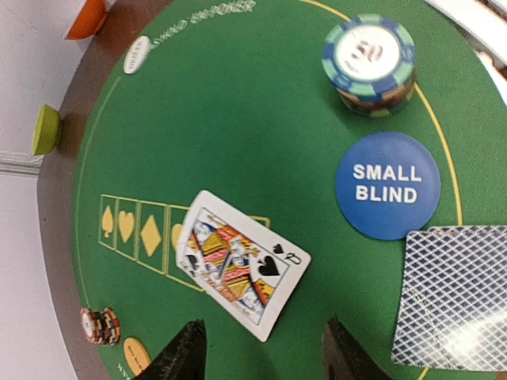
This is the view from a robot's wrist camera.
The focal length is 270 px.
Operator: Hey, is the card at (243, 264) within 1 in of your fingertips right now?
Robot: No
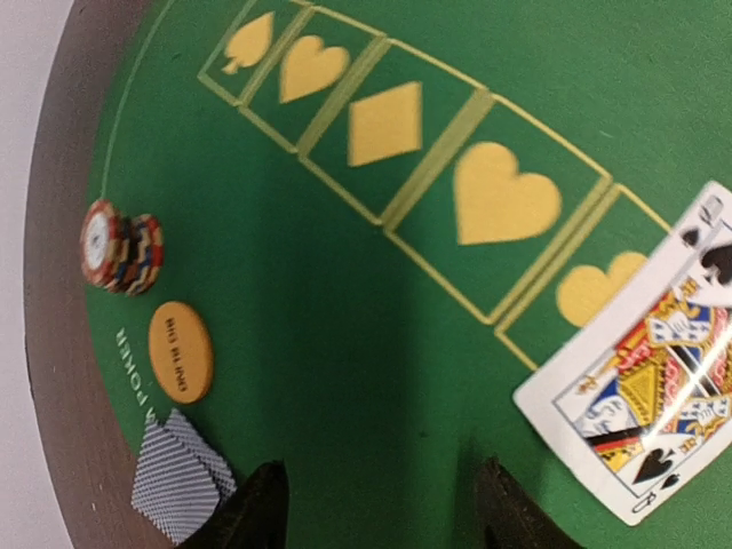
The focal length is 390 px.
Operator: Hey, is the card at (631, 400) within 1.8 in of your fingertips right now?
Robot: No
